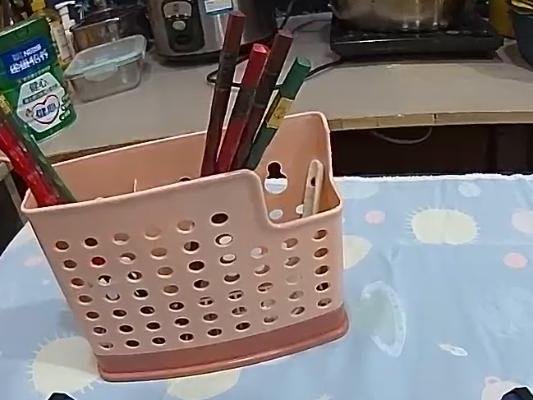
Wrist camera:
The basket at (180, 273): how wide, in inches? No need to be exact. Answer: 7 inches
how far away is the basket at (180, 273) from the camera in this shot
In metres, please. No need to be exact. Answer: 0.30 metres
